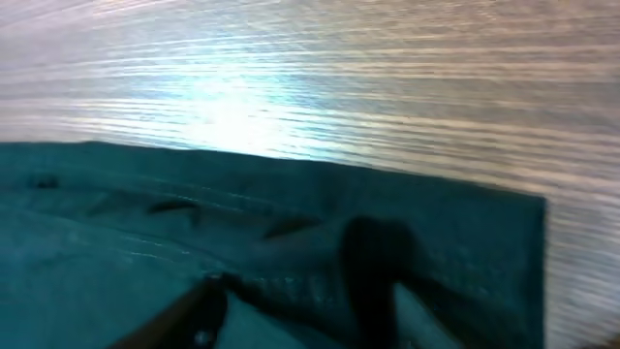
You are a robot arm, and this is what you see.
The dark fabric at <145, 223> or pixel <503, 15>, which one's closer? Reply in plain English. Pixel <503, 15> and the dark fabric at <145, 223> differ in depth, and the closer of them is pixel <503, 15>.
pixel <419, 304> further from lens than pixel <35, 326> No
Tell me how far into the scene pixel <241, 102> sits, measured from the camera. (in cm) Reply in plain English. In this image, the depth of pixel <241, 102> is roughly 14.6 cm.
